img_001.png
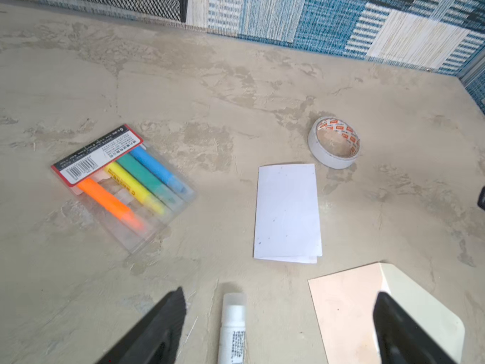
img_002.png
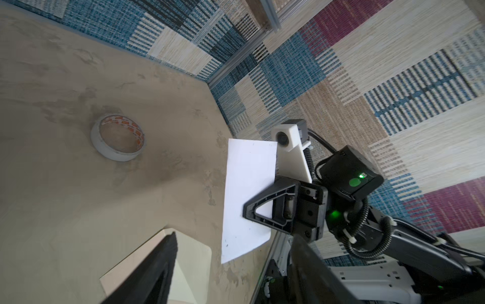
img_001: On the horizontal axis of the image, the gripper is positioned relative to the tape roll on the left.
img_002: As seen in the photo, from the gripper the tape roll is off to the left.
